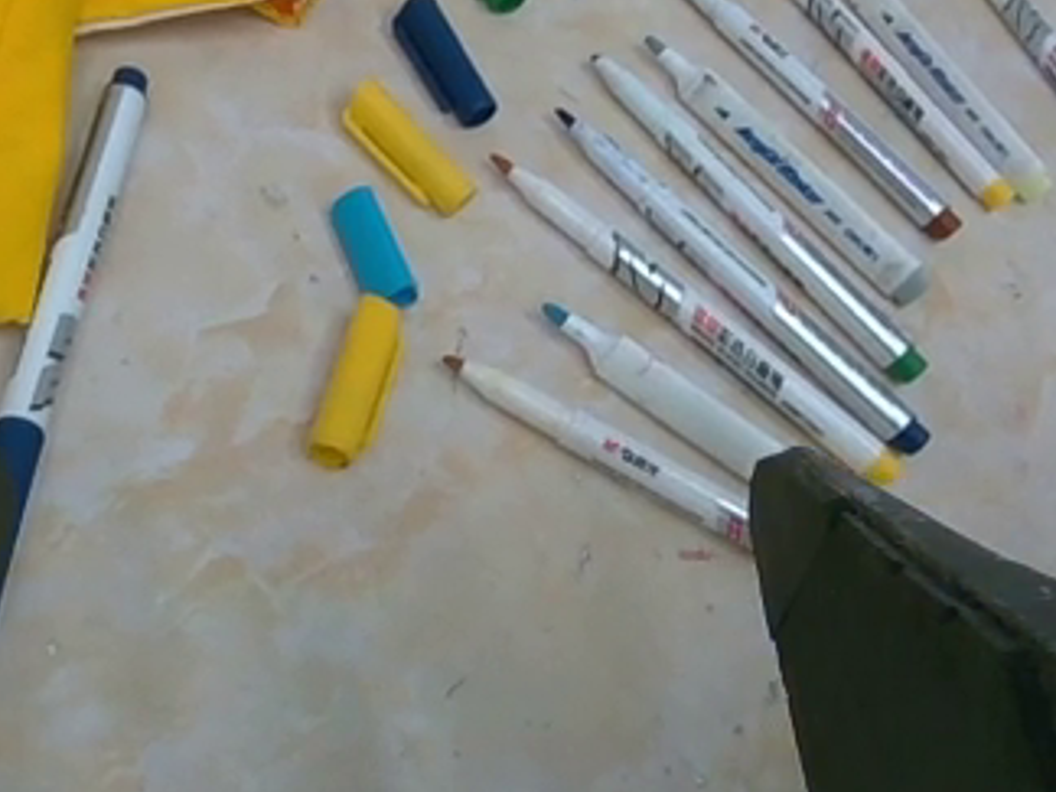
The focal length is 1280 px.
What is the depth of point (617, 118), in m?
0.38
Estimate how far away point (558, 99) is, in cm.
37.1
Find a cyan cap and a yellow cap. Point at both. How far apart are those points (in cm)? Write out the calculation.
Cyan cap: pixel (363, 226), depth ~ 31.1 cm
Yellow cap: pixel (369, 356), depth ~ 29.1 cm
Offset in the image plane ~ 3.1 cm
Depth offset = 31.1 - 29.1 = 2.0 cm
Total distance = sqrt(offset in the image plane**2 + depth offset**2) = sqrt(3.1**2 + 2.0**2) = 3.7 cm
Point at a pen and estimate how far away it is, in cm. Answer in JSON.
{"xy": [884, 167], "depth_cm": 39.7}
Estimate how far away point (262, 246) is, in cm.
30.8
